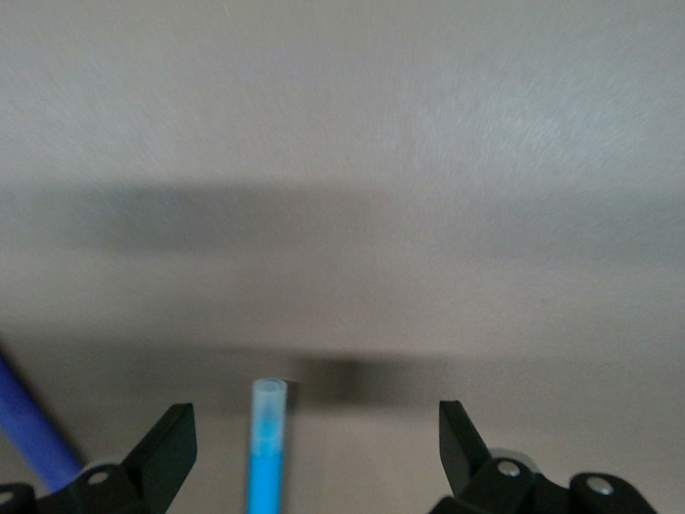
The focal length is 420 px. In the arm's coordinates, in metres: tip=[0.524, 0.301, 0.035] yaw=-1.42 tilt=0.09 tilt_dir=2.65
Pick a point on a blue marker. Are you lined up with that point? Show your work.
Blue marker: at (270, 391)
Spot straight below the gripper: (325, 372)
Gap right in the image ~ -0.026 m
Gap up in the image ~ -0.009 m
Image right, in the arm's axes = (cos(yaw), sin(yaw)) = (cos(-1.42), sin(-1.42)) = (0.150, -0.989)
Image up, in the arm's axes = (-sin(yaw), cos(yaw)) = (0.989, 0.150)
Move = gap right * image right + gap up * image up = -0.026 * (0.150, -0.989) + (-0.009) * (0.989, 0.150) = (-0.013, 0.024) m
Target = tip + move = (0.524, 0.301) + (-0.013, 0.024) = (0.511, 0.325) m
Length of the move = sqrt((-0.013)**2 + 0.024**2) = 0.027 m
Lined up (within 0.02 m)? 0.027 >= 0.02, so no
